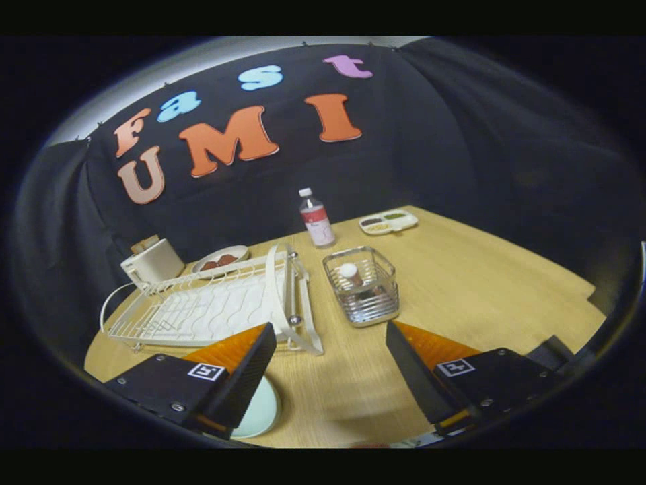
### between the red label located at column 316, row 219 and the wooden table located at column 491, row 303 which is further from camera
The red label.

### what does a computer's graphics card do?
it handles the work of drawing images and video for the screen.

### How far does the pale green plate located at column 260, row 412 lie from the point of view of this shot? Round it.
15 centimetres.

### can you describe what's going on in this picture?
a wide fisheye view shows two gripper fingers reaching over a wooden table with kitchen items on it, like a dish rack, a wire basket and a bottle. behind the table hangs a dark curtain with big colorful letters on it.

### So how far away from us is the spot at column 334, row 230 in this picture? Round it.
68 centimetres.

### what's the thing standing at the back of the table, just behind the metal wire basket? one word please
bottle

